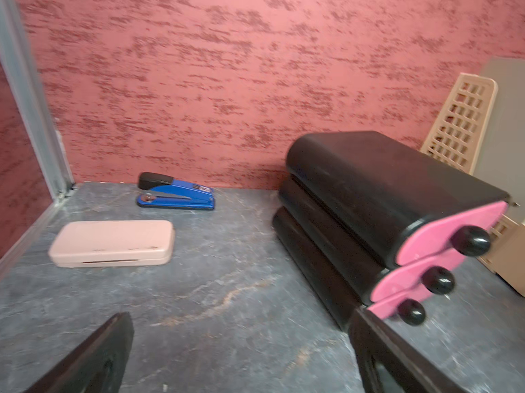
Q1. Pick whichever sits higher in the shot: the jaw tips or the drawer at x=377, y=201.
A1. the drawer at x=377, y=201

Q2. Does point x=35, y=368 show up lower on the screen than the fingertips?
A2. yes

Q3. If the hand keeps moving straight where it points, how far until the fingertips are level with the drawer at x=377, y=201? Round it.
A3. approx. 15cm

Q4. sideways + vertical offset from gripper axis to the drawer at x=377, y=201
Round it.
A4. right: 14cm, down: 3cm

